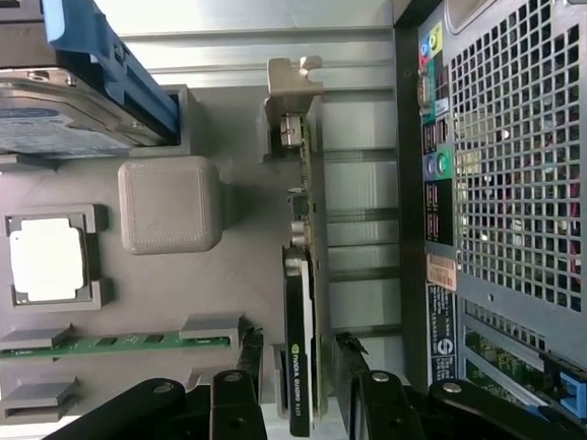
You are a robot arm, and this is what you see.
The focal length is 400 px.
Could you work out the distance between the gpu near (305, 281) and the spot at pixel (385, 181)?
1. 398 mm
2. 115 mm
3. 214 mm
2
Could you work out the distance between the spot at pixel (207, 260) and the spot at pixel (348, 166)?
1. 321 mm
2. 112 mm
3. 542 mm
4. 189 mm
2
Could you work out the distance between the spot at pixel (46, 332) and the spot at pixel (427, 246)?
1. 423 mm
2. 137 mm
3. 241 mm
3
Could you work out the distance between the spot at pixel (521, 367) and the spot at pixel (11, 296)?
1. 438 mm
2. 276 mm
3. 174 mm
2
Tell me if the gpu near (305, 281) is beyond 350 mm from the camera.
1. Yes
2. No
2
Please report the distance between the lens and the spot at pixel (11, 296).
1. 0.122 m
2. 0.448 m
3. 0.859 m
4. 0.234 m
4
